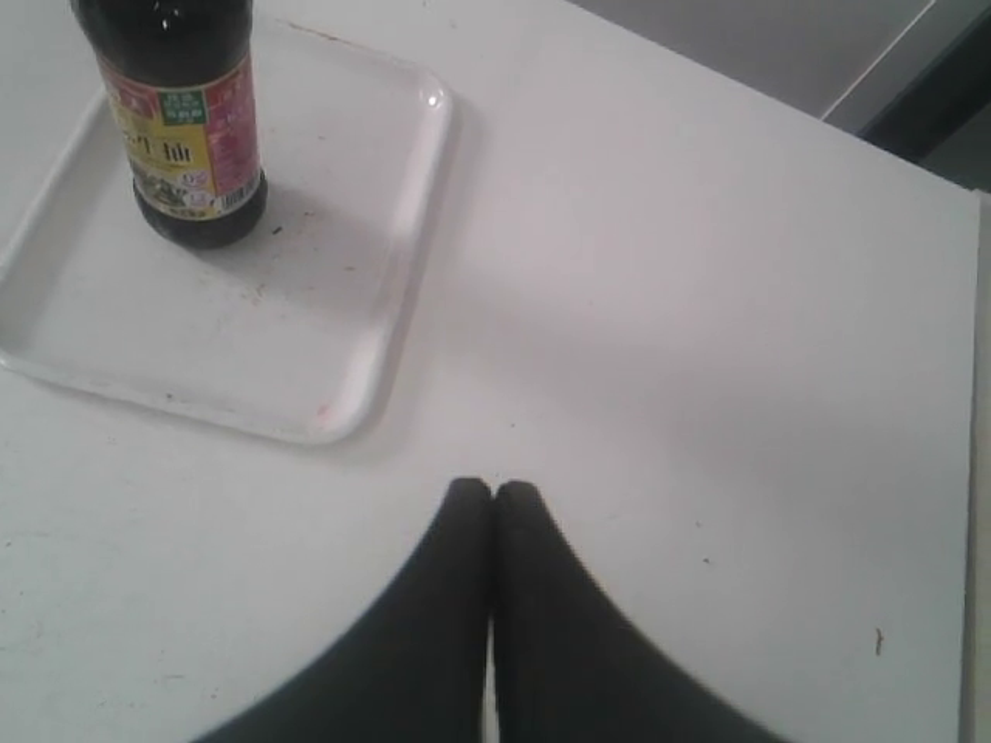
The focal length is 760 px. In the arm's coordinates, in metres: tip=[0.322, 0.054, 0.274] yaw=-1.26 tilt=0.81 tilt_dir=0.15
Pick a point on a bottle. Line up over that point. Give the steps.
Bottle: at (174, 58)
Going straight down, the gripper lands at: (378, 647)
Error right in the picture ~ -0.103 m
Error up in the picture ~ 0.200 m
Picture right, in the arm's axes = (cos(yaw), sin(yaw)) = (cos(-1.26), sin(-1.26)) = (0.306, -0.952)
Picture up, in the arm's axes = (-sin(yaw), cos(yaw)) = (0.952, 0.306)
Move = error right * picture right + error up * picture up = -0.103 * (0.306, -0.952) + 0.200 * (0.952, 0.306) = (0.159, 0.159) m
New position = tip + move = (0.322, 0.054) + (0.159, 0.159) = (0.481, 0.213) m
Distance to move = sqrt(0.159**2 + 0.159**2) = 0.225 m
Lined up before the move (within 0.02 m)? 0.225 >= 0.02, so no
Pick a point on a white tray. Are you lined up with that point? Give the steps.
White tray: at (259, 336)
Going straight down, the gripper lands at: (378, 647)
Error right in the picture ~ -0.076 m
Error up in the picture ~ 0.155 m
Picture right, in the arm's axes = (cos(yaw), sin(yaw)) = (cos(-1.26), sin(-1.26)) = (0.306, -0.952)
Picture up, in the arm's axes = (-sin(yaw), cos(yaw)) = (0.952, 0.306)
Move = error right * picture right + error up * picture up = -0.076 * (0.306, -0.952) + 0.155 * (0.952, 0.306) = (0.124, 0.120) m
New position = tip + move = (0.322, 0.054) + (0.124, 0.120) = (0.446, 0.174) m
Distance to move = sqrt(0.124**2 + 0.120**2) = 0.173 m
Lined up (within 0.02 m)? 0.173 >= 0.02, so no
